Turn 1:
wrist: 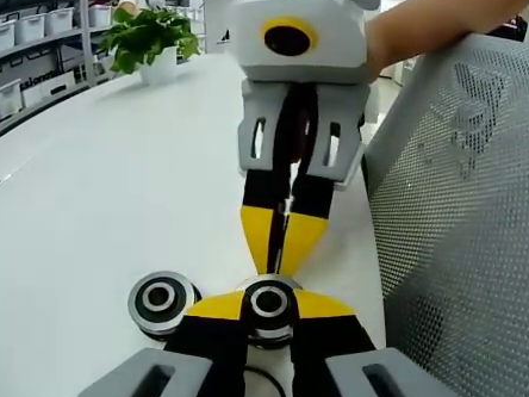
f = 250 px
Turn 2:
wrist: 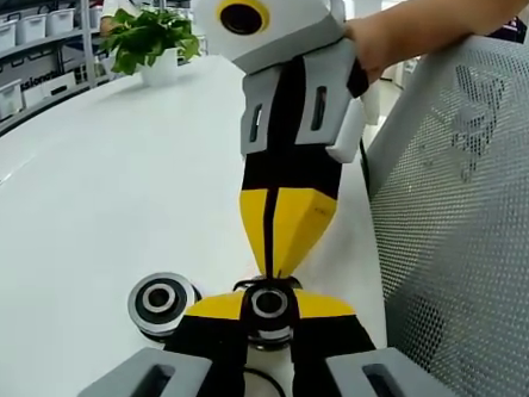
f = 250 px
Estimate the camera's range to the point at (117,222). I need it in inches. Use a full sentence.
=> The depth of the point at (117,222) is 8.1 inches.
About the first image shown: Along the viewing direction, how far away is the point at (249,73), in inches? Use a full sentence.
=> The distance from the camera to the point at (249,73) comes out to 5.7 inches.
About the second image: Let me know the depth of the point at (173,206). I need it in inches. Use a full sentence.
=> The point at (173,206) has a depth from the camera of 8.9 inches.
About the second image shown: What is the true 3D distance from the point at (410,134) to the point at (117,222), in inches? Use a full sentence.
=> A string stretched from the point at (410,134) to the point at (117,222) would measure 11.8 inches.
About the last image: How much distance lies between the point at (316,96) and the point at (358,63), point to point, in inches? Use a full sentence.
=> In the real scene, the point at (316,96) and the point at (358,63) are separated by 1.3 inches, point to point.
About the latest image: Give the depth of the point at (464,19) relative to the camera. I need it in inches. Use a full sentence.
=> The range from the camera to the point at (464,19) is 5.4 inches.
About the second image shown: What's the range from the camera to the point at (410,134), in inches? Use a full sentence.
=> From where the picture was taken, the point at (410,134) is about 8.7 inches away.
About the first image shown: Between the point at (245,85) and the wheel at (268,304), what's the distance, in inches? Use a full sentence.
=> The estimated distance from the wheel at (268,304) to the point at (245,85) is 5.5 inches.
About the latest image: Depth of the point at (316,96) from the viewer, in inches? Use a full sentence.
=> The point at (316,96) has a depth from the camera of 4.9 inches.
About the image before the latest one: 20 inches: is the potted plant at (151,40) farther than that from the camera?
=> yes
